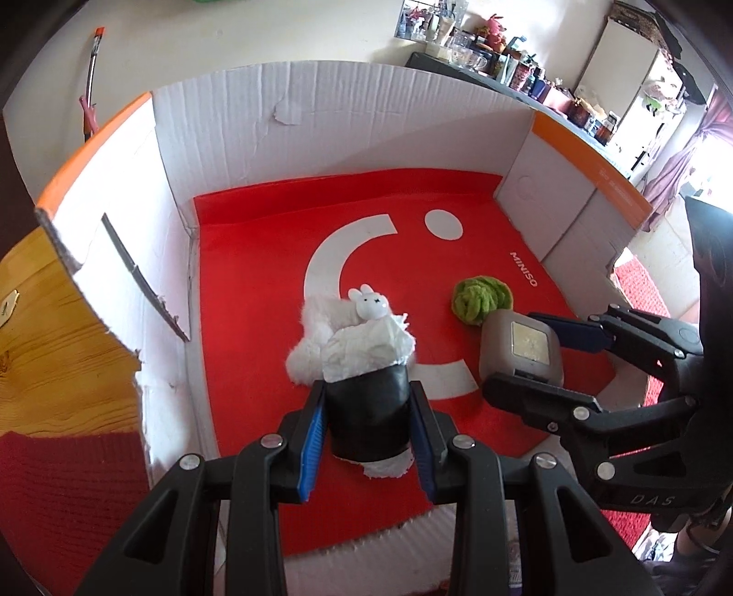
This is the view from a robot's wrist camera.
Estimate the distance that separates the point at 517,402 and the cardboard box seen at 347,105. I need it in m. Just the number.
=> 0.185
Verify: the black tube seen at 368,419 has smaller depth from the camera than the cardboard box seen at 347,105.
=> Yes.
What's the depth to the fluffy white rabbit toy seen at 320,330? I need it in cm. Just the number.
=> 12.9
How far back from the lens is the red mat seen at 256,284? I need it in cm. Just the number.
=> 15.1
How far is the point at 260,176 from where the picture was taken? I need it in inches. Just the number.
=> 6.0
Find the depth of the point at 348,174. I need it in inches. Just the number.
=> 7.0
